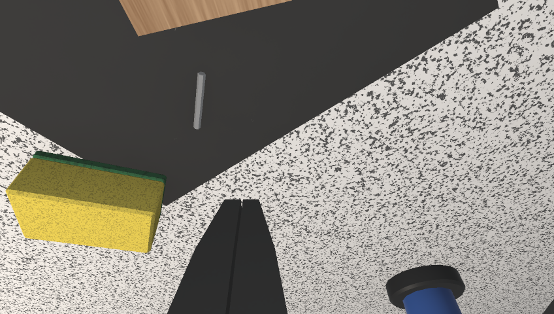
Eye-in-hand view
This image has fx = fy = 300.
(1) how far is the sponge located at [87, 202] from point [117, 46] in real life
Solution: 99 millimetres
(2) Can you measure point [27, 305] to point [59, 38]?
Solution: 404 millimetres
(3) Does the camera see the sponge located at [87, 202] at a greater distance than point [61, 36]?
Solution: yes
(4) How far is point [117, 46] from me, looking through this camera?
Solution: 154 millimetres
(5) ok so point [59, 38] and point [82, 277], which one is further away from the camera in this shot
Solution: point [82, 277]
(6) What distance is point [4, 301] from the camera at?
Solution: 371 millimetres
